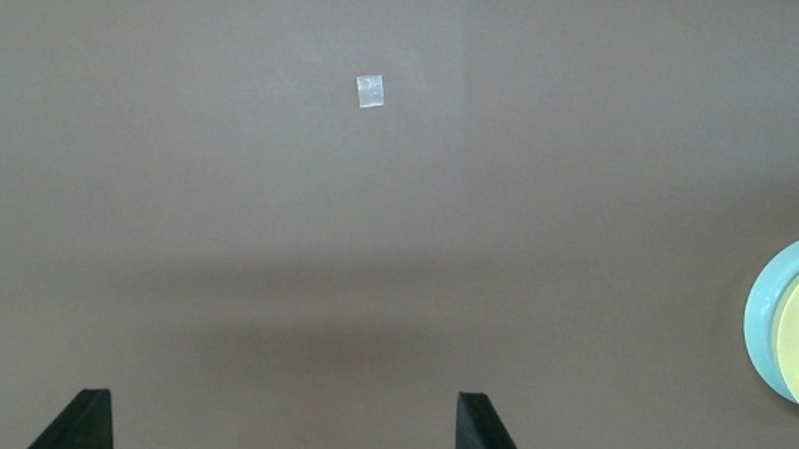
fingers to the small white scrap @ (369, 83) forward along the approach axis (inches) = 16
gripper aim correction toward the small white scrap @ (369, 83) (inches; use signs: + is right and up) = +2, +5
